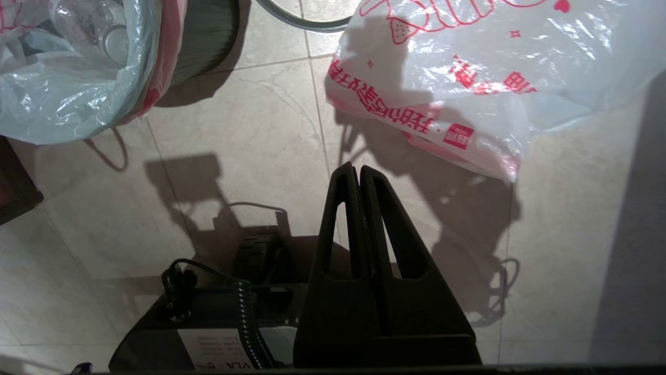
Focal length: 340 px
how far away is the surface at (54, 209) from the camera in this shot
69.9 cm.
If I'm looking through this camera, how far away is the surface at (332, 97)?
49.9 cm.
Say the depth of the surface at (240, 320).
40.1 cm.
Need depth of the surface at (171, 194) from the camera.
65.0 cm.
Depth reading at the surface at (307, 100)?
54.6 cm.
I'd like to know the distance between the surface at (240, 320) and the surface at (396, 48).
37.8 cm.
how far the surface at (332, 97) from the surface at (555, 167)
38.4 cm.
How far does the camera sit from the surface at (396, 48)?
40.3 cm.
